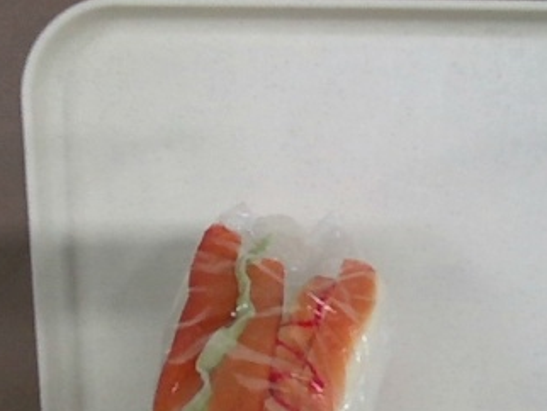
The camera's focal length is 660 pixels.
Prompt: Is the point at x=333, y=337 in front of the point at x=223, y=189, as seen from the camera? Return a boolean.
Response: True

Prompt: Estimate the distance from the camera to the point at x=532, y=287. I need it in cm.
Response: About 24.3 centimetres.

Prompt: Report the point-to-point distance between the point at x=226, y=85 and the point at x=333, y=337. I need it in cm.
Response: About 11.6 centimetres.

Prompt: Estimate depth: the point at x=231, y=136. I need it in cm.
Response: About 24.4 centimetres.

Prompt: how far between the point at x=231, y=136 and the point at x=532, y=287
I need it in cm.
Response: About 12.5 centimetres.

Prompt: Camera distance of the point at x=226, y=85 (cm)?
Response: About 24.3 centimetres.

